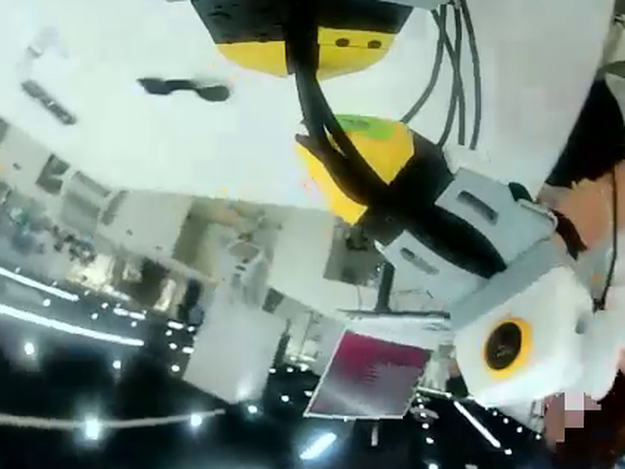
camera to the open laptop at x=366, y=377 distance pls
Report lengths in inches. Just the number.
26.8
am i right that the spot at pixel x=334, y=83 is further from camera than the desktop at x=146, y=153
No.
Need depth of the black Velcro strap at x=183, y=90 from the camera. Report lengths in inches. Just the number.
13.3
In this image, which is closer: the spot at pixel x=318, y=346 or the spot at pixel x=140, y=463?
spot at pixel x=140, y=463
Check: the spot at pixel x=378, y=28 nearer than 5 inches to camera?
Yes.
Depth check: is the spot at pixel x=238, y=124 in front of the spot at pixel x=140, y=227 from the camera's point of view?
Yes.
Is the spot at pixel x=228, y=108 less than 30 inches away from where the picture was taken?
Yes.
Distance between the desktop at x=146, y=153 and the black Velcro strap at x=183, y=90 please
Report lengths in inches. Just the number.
10.8
